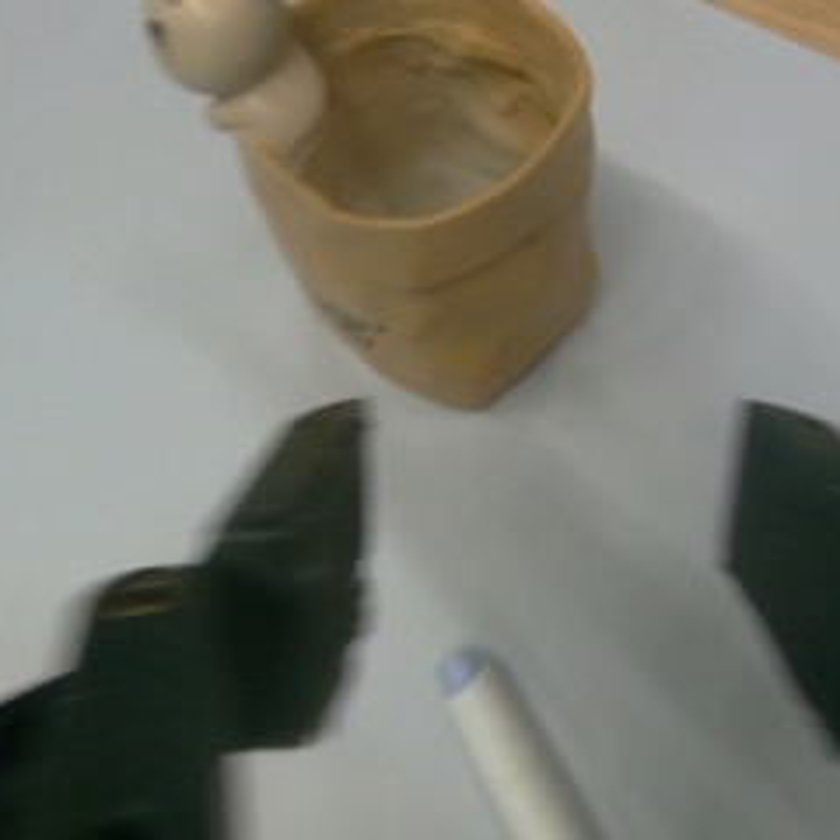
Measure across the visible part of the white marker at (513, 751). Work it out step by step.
Actual size ≈ 1.4 cm
Edges: (482, 770), (542, 735)
Apparent size = √((542 - 482)² + (770 - 735)²) = 69 px
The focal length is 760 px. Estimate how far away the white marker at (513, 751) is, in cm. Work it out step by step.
Distance = focal length × actual size / apparent size = 760 × 1.4 / 69 = 15.4 cm
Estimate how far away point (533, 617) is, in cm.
17.7
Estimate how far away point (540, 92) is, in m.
0.167
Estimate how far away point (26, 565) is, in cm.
20.1
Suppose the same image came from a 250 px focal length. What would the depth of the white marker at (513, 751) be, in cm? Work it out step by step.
Distance = focal length × actual size / apparent size = 250 × 1.4 / 69 = 5.1 cm
